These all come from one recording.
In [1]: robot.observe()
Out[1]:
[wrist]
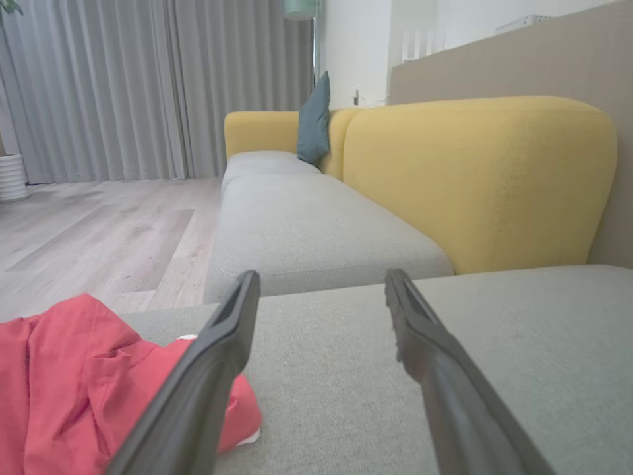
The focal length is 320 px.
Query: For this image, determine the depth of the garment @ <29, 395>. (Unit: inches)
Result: 9.1 inches
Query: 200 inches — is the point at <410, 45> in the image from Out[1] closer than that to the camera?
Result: yes
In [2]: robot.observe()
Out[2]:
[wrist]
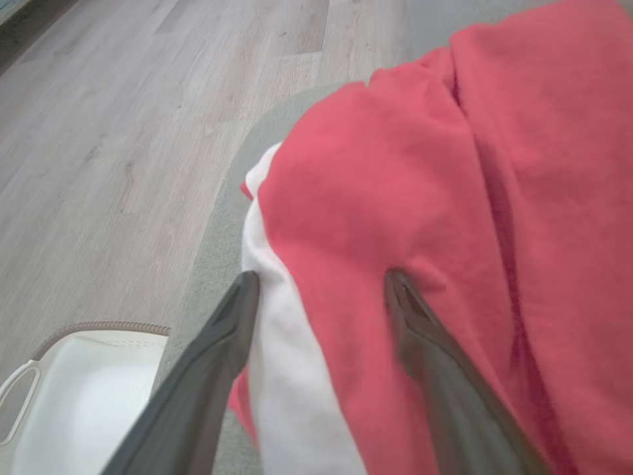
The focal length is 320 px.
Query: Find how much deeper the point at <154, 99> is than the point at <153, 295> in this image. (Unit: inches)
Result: 17.2 inches
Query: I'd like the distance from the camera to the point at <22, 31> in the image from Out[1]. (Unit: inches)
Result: 112.9 inches
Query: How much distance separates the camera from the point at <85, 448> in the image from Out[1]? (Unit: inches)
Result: 7.3 inches
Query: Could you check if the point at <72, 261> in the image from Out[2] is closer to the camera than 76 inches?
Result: yes
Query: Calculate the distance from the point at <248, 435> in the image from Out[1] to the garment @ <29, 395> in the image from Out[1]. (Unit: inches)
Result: 6.6 inches
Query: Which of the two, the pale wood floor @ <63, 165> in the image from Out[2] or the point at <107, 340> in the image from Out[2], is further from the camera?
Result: the pale wood floor @ <63, 165> in the image from Out[2]
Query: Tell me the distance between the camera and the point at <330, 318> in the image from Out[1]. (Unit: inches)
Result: 16.5 inches
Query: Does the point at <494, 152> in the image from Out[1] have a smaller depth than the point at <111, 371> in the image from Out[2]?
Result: no
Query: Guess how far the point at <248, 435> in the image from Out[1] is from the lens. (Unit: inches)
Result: 9.8 inches
